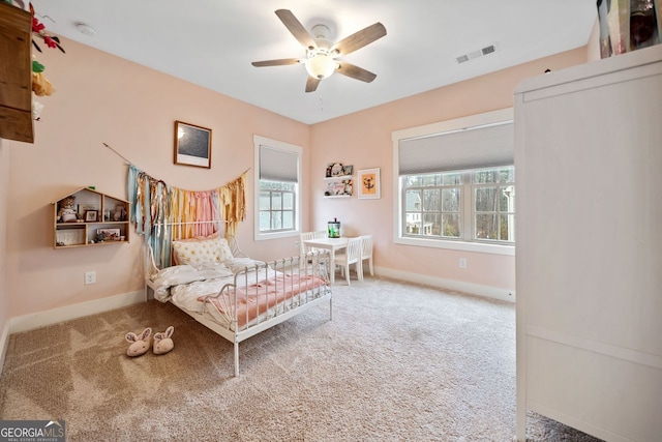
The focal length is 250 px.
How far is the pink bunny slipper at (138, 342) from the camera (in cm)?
200.7
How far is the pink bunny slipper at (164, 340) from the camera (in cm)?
202.7
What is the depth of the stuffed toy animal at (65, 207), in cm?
248.1
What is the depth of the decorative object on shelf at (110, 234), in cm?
273.8
